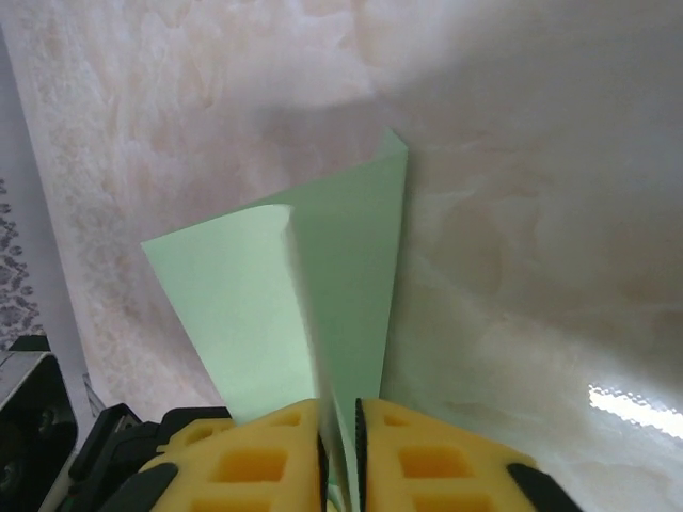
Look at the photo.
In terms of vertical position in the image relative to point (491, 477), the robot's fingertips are further up.
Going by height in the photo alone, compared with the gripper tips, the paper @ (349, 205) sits higher.
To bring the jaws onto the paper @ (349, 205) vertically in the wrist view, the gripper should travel 4 centimetres up.
